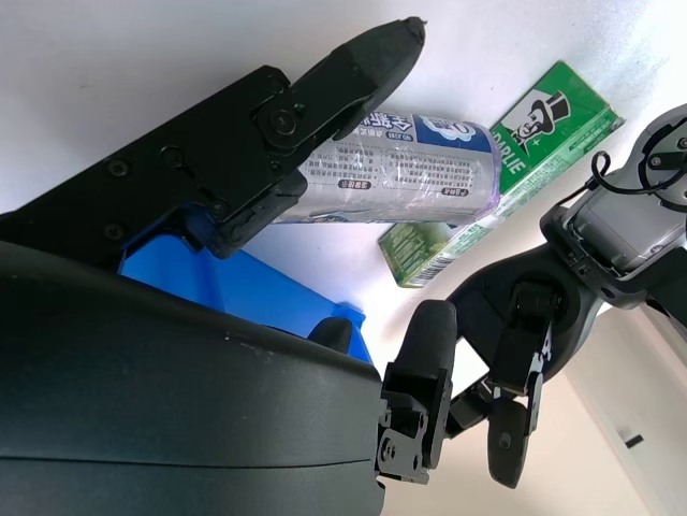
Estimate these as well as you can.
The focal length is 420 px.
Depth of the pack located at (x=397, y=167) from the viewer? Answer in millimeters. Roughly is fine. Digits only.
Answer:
150
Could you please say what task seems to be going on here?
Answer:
A robot gripper seems to be grasping a silvery, cylindrical wrapped package.
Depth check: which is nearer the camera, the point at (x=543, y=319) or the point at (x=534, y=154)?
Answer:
point at (x=534, y=154)
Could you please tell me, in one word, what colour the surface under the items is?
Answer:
White
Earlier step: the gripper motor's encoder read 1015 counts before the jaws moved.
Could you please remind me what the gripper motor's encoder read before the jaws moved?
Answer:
The encoder read 1015 counts before the jaws moved.
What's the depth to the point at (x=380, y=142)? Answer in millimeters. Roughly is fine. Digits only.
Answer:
147
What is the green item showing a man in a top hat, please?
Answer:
A Darlie toothpaste box
